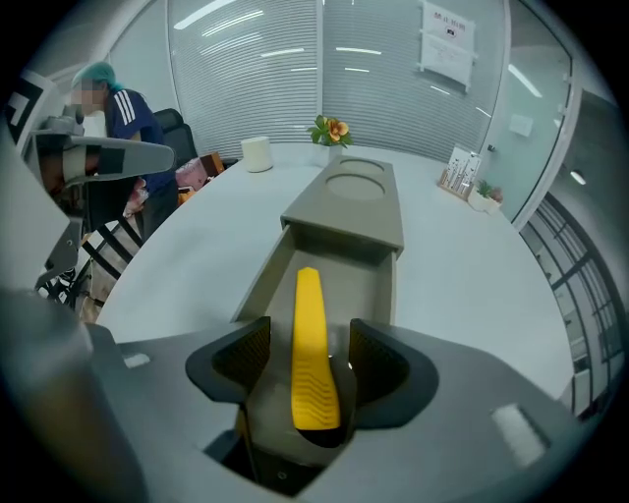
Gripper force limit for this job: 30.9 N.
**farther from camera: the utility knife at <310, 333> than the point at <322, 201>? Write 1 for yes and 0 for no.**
0

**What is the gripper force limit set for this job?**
The gripper force limit is 30.9 N.

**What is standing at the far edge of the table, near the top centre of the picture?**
It is a small potted plant with flowers and green leaves.

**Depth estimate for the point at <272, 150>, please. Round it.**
Estimated at 58 cm.

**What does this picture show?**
A wrist-camera view shows a gripper at an open drawer unit on a white table, with a long yellow object between its jaws and a person in the background.

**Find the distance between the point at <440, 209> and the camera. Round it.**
Depth: 27 cm.

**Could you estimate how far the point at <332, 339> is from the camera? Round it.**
Its depth is about 12 cm.

